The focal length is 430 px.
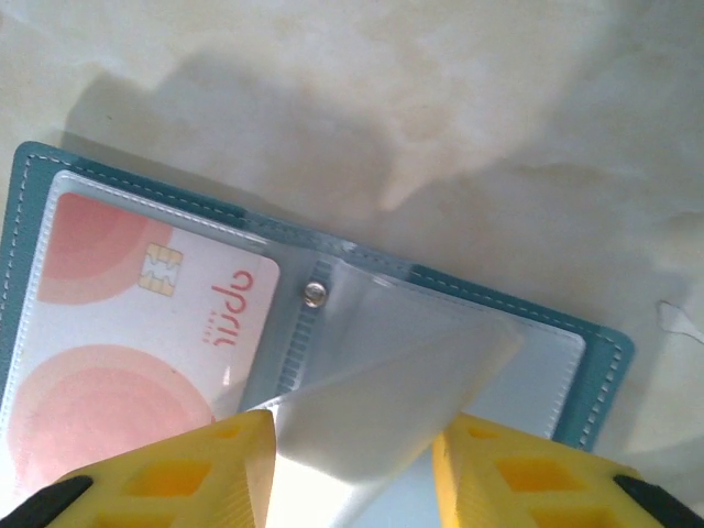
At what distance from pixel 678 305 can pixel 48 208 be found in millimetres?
156

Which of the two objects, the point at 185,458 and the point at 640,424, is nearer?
the point at 185,458

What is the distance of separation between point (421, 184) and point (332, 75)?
0.113 ft

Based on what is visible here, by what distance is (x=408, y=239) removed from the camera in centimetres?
11.0

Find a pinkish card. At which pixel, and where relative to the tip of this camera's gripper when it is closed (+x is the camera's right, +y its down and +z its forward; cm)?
(121, 319), offset (-5.6, -2.3, 1.0)

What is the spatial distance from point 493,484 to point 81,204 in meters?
0.102

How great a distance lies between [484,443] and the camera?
7.4 cm

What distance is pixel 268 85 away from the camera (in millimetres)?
107

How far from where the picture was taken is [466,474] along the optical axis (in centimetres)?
7.0

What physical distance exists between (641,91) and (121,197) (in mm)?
127

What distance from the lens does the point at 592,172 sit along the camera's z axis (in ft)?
0.346

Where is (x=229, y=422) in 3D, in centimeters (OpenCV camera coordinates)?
(-2.4, 3.0, 8.3)

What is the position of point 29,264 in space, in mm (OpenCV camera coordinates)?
(-82, -1, 109)

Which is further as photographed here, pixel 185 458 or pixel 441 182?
pixel 441 182

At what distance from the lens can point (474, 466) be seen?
0.219 feet

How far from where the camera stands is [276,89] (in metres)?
0.107

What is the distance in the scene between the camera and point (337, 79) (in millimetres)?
106

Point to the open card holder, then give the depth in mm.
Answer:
(550, 363), 104 mm
